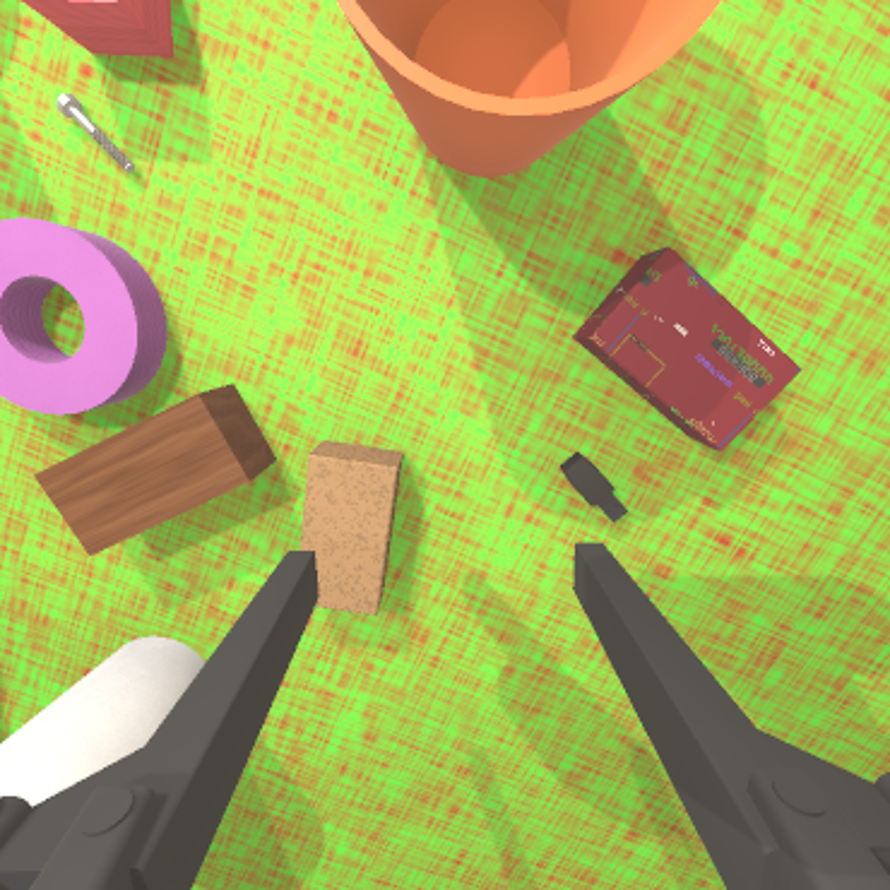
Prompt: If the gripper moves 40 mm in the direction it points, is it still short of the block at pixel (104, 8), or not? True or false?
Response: true

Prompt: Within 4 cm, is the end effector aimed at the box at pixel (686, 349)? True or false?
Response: false

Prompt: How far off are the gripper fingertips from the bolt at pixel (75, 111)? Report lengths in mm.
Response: about 208 mm

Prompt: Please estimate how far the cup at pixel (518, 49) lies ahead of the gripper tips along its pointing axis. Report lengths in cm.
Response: about 8.9 cm

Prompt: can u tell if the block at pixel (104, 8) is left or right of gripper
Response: left

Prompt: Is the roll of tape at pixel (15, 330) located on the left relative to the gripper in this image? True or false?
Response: true

